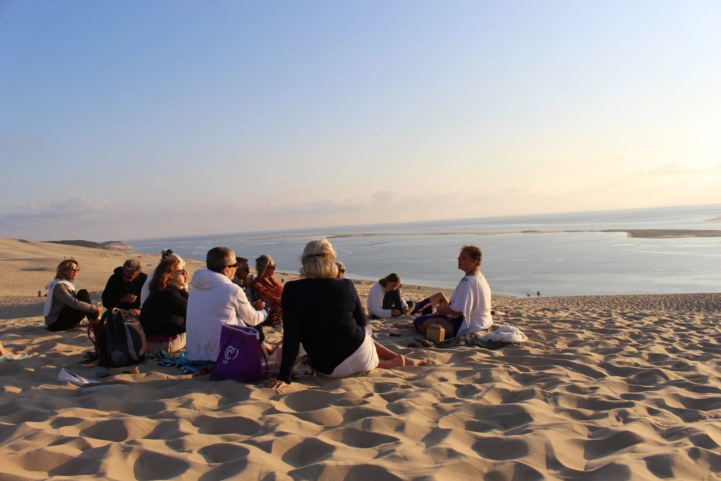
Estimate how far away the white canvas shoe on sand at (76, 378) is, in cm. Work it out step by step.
Endpoints: (62, 368), (99, 382)
True size ~ 34.8 cm
Size in the image = sqrt((99 - 62)**2 + (382 - 368)**2) = 40 px
Focal length ~ 440 px
Depth = focal length * true size / size in the image = 440 * 34.8 / 40 = 382.8 cm
